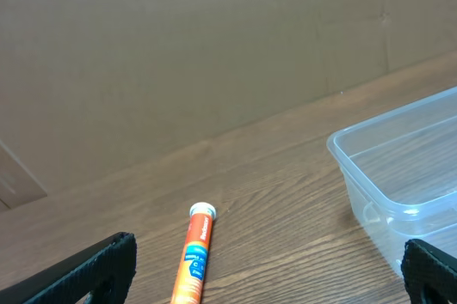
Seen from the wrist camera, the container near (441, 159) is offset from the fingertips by nine inches right.
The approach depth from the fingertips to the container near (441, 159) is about ten inches.
